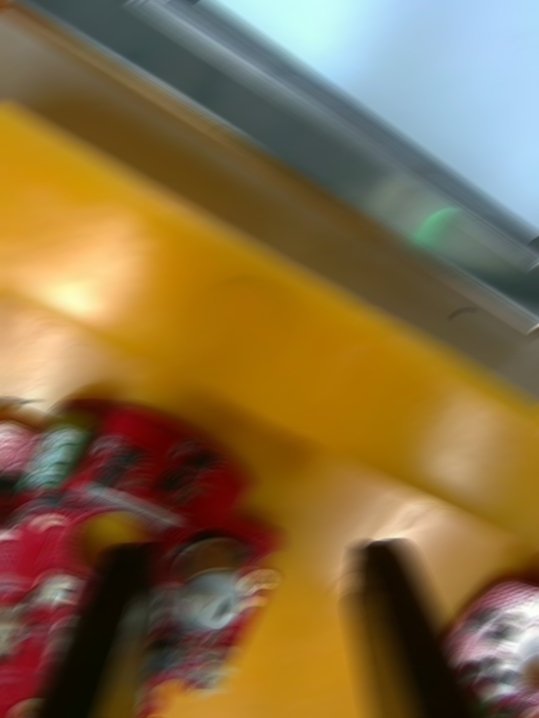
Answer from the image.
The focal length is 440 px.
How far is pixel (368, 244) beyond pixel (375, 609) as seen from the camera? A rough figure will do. Pixel (368, 244) sits 3 cm further back.
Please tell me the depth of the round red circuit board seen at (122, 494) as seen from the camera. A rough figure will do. I'd say 12 cm.
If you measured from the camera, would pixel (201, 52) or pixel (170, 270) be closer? Looks like pixel (170, 270).
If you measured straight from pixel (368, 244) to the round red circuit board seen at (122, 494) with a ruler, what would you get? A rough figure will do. Roughly 9 cm in a straight line.
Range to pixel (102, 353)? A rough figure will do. Approximately 11 cm.
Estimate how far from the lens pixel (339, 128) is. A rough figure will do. Approximately 10 cm.
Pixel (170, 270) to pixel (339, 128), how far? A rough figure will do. approx 7 cm
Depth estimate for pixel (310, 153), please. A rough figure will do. 10 cm, roughly.
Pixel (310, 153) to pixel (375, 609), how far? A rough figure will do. About 10 cm, straight-line.
